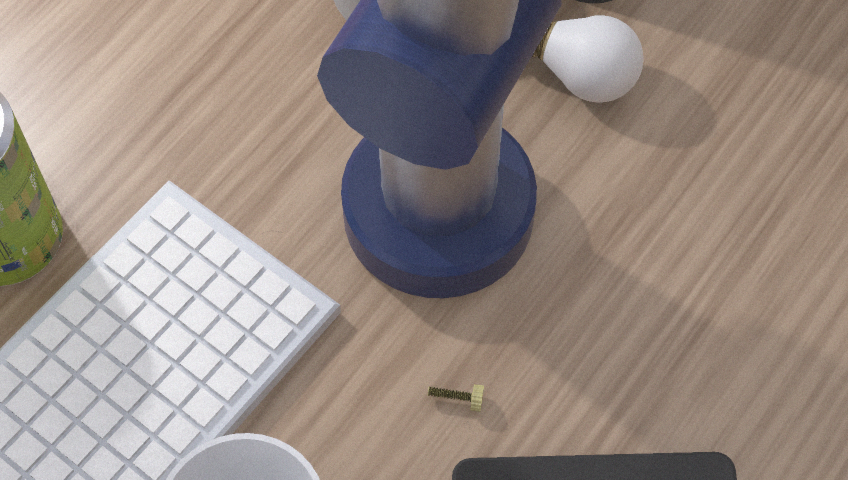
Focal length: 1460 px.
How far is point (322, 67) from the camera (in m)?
0.68
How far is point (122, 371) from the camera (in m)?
0.79
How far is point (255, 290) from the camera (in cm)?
81.4
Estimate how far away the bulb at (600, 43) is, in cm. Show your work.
True size ≈ 4.9 cm
Endpoints: (564, 84), (621, 21)
Size in the image = sqrt((621 - 564)^2 + (84 - 21)^2) = 85 px
Distance from the camera = focal length * true size / size in the image = 1460 * 4.9 / 85 = 84.2 cm
